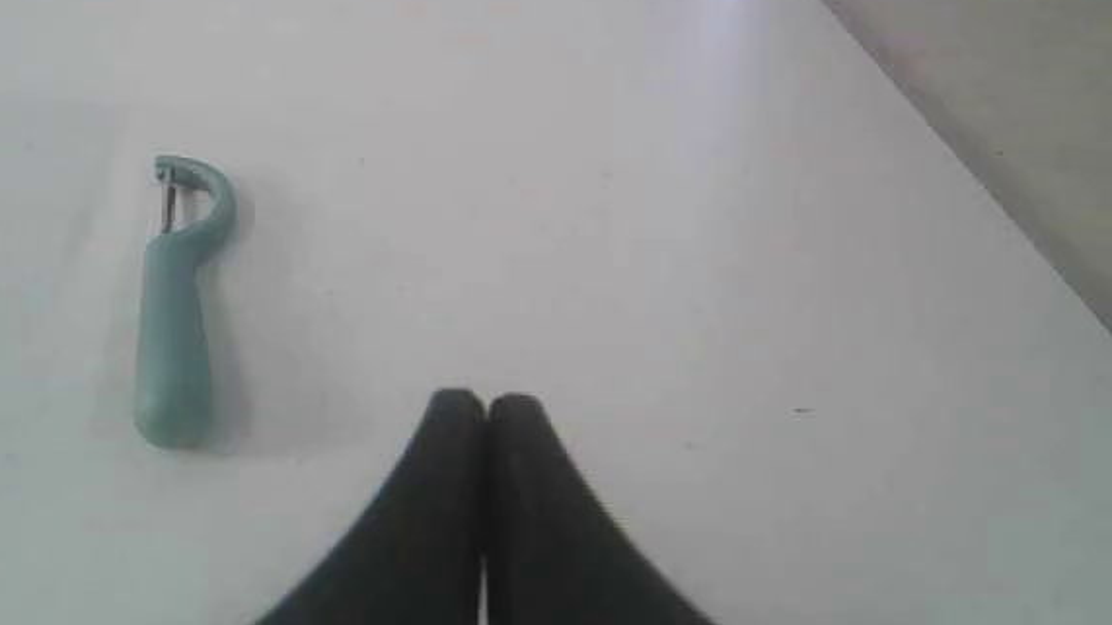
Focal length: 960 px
The handle at 174,376 — depth, in millimeters? Reply in plain English.
Answer: The handle at 174,376 has a depth from the camera of 310 millimetres.
Across, is the handle at 174,376 bigger than 10 millimetres?
Answer: Yep.
